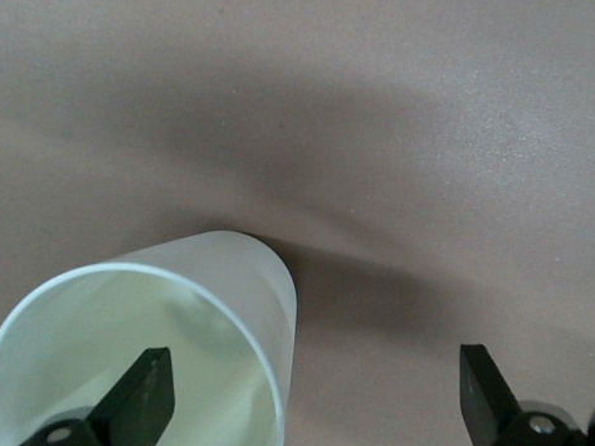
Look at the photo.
<question>Is the white cup at (211, 298) located at the right of the gripper, in this picture? Answer yes or no.</question>
<answer>no</answer>
<question>The white cup at (211, 298): how far above or below the gripper axis, as the wrist camera sees it?</question>
<answer>1.5 inches up</answer>
